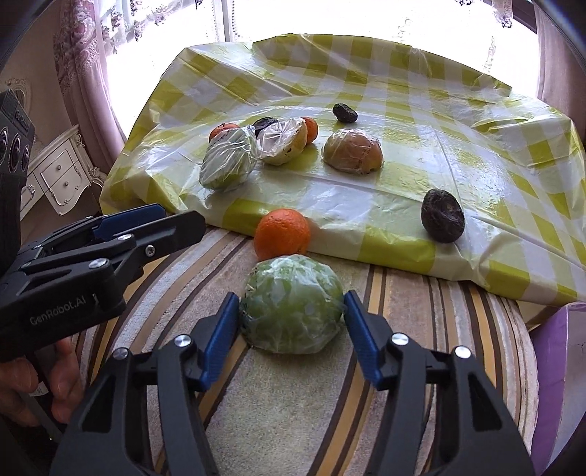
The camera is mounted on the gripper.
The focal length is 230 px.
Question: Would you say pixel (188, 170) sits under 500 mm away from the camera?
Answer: Yep

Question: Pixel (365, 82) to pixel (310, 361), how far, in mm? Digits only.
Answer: 634

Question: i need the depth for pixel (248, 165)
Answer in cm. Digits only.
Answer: 17.5

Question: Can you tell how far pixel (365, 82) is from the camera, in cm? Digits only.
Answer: 46.9

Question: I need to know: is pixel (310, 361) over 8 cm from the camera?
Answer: Yep

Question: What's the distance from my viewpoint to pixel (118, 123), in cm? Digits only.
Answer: 83.1

